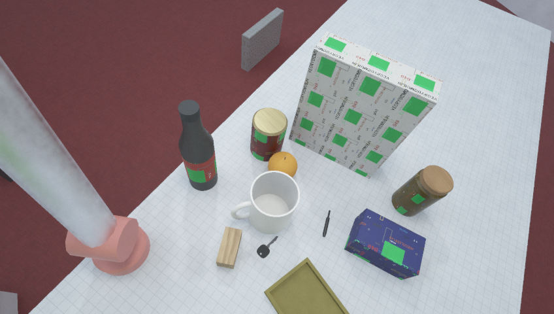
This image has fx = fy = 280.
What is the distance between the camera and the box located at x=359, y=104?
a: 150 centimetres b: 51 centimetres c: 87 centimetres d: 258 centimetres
b
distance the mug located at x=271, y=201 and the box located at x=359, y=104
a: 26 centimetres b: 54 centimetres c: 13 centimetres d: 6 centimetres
a
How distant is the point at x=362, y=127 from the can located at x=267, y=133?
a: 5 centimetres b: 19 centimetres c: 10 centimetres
b
